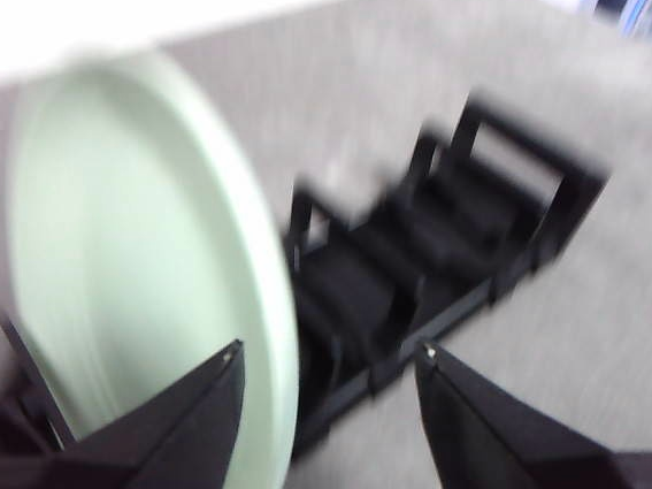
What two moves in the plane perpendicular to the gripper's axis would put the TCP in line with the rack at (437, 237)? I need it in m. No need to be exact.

right by 0.08 m, down by 0.05 m

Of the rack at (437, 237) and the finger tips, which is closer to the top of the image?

the rack at (437, 237)

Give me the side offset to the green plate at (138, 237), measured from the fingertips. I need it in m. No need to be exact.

left by 0.08 m

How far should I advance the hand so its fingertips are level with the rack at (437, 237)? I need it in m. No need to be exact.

0.24 m

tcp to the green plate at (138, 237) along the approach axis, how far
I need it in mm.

96 mm

